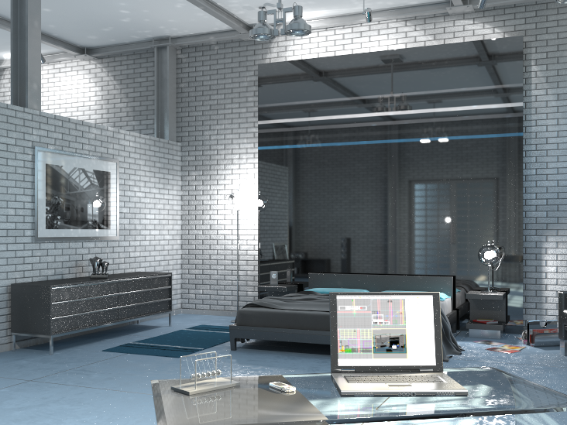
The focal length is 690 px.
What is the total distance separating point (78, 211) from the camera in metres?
7.87

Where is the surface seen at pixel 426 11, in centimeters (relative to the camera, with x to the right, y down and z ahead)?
(174, -245, 851)

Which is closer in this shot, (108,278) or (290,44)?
(108,278)

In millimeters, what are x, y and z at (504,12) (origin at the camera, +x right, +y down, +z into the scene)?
(2654, -2399, 8403)

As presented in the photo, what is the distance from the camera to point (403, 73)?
8696mm

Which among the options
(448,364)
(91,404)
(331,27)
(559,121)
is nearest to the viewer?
(91,404)

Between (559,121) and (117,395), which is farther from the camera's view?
(559,121)

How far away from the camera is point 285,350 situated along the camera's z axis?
695cm

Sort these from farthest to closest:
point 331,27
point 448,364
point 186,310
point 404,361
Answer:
point 186,310, point 331,27, point 448,364, point 404,361

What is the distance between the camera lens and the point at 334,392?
2.10m

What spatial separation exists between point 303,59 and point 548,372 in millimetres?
5151

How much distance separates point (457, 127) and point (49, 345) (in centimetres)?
535

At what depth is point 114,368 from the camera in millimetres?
6001

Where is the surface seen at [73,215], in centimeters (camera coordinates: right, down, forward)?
(-240, 4, 778)

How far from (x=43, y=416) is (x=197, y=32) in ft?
21.5

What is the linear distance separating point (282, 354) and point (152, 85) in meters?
5.21

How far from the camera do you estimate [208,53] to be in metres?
9.92

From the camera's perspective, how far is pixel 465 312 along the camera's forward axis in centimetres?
834

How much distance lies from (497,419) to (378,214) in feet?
14.9

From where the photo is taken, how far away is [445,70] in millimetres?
8499

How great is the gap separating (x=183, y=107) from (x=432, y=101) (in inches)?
143

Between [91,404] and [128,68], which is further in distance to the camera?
[128,68]

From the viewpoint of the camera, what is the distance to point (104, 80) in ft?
34.8
